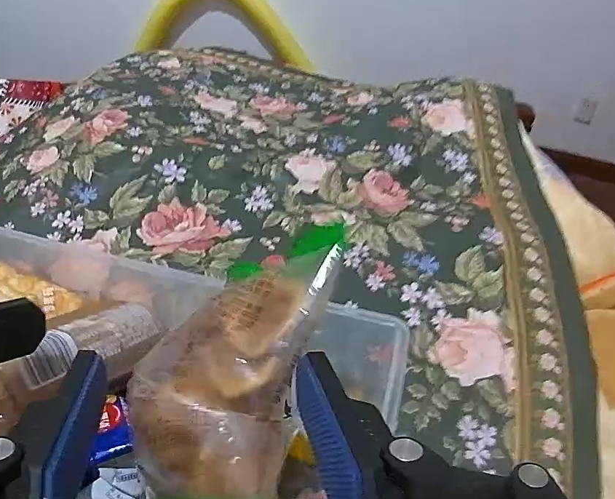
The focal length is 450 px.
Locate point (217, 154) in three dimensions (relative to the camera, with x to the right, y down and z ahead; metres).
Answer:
(-0.071, -0.077, 0.354)

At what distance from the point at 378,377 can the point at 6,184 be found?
12.99 inches

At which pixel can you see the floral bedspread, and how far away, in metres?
(284, 180), 0.355 metres

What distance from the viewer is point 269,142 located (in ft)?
1.40

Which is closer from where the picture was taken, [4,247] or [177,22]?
[4,247]

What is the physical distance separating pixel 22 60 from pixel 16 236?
1403 millimetres

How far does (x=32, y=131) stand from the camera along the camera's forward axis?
1.310 ft

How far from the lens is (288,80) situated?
0.58 metres

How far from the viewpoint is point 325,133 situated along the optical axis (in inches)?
17.09

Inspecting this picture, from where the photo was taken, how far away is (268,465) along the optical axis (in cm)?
10.8

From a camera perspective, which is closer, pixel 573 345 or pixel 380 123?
pixel 573 345

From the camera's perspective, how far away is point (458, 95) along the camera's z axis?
453 mm

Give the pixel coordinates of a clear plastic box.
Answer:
(386, 348)

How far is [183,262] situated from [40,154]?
0.20 m

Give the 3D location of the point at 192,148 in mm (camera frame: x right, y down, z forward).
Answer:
(-91, -82, 351)

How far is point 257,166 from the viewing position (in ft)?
1.18

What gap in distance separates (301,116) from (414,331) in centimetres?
31.3

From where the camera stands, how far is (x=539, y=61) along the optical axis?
3.884 feet

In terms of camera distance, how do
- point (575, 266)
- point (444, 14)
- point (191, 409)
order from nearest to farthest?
point (191, 409), point (575, 266), point (444, 14)

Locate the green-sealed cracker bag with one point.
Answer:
(241,348)
